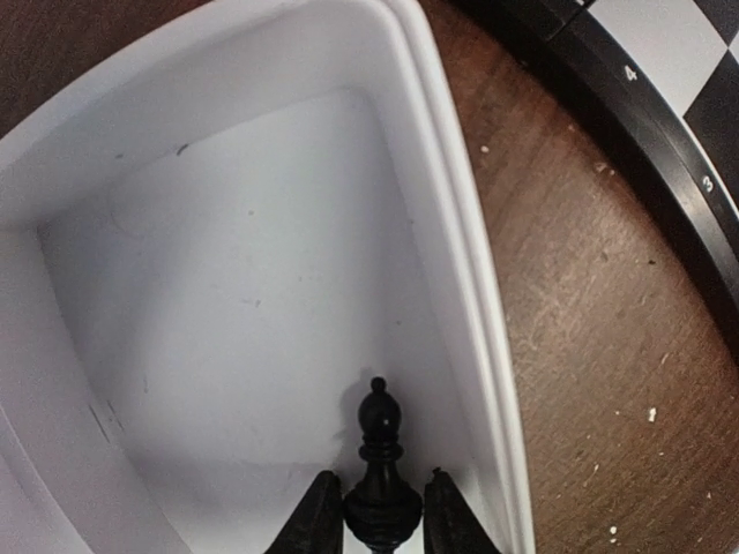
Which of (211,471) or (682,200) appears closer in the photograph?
(682,200)

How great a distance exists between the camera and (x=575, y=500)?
0.101 m

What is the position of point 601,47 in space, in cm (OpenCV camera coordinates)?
(4.6, -4.9, 6.1)

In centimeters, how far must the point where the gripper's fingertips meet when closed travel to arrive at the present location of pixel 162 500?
7.1

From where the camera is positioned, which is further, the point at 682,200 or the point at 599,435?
the point at 599,435

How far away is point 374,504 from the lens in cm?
8.2

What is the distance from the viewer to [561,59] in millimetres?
63

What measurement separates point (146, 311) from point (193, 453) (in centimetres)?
4.1

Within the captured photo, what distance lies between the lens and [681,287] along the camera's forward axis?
87 mm

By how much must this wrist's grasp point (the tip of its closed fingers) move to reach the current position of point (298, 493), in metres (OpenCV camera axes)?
(-0.023, 0.003, 0.002)

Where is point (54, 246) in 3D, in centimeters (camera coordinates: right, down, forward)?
(-8.9, -1.1, 8.1)

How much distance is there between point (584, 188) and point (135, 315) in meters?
0.115

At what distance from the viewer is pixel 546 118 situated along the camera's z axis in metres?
0.079

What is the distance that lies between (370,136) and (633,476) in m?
0.130

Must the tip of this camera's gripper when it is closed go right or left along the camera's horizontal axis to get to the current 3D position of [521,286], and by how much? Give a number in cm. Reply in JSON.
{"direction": "right", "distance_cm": 3.2}

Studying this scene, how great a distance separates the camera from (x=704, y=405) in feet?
0.313

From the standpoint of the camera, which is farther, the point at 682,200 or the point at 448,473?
the point at 448,473

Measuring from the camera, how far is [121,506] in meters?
0.083

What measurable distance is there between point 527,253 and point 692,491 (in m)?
0.126

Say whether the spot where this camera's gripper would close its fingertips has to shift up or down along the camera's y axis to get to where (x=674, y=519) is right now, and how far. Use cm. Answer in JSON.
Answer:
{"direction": "down", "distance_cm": 4.1}

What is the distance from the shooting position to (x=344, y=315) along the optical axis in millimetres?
85

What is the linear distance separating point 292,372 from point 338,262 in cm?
2.8

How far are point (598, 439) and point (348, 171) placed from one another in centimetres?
10.0

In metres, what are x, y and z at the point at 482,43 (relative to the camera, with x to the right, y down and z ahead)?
(0.024, -0.056, 0.075)

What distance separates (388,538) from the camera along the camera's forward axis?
0.266ft
